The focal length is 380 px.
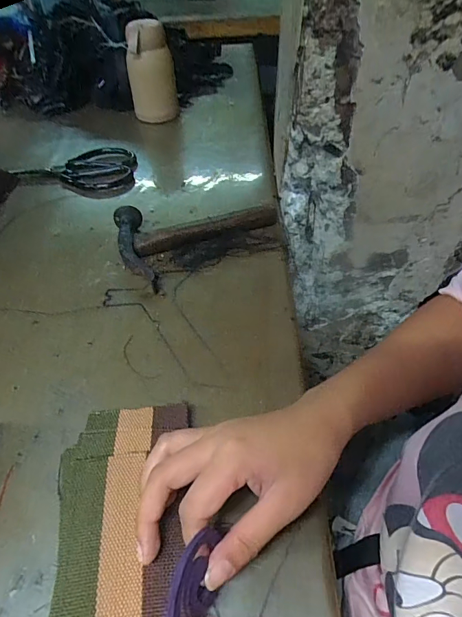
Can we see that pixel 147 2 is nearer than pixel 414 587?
No

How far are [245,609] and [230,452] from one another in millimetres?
94

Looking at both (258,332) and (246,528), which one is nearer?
(246,528)

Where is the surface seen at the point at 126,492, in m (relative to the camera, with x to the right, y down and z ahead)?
(-0.070, 0.124, 0.257)

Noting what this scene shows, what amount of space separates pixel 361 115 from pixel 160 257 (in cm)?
24.4

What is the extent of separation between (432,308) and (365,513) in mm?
202

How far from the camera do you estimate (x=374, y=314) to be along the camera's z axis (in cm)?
54.7

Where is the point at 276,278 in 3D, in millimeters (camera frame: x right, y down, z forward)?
(49, -32, 411)

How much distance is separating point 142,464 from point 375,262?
0.354 meters

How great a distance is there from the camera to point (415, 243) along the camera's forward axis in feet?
1.466

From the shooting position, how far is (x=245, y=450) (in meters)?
0.226

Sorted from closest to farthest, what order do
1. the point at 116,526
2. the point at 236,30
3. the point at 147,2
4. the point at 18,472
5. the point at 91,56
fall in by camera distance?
the point at 116,526 → the point at 18,472 → the point at 91,56 → the point at 236,30 → the point at 147,2

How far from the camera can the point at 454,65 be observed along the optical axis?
310mm

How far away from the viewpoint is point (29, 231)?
480 millimetres

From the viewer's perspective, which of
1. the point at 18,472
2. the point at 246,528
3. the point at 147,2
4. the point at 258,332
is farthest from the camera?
the point at 147,2

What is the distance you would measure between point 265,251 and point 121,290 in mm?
165

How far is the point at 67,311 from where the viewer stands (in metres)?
0.390

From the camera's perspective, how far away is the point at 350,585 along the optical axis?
32.8cm

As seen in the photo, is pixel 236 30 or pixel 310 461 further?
pixel 236 30

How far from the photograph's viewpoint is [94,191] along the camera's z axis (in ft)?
1.740

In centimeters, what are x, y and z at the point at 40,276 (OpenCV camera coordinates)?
(-21.2, -3.6, 42.8)

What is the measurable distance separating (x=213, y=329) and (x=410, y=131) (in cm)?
25.8

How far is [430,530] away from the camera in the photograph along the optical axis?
8.67 inches
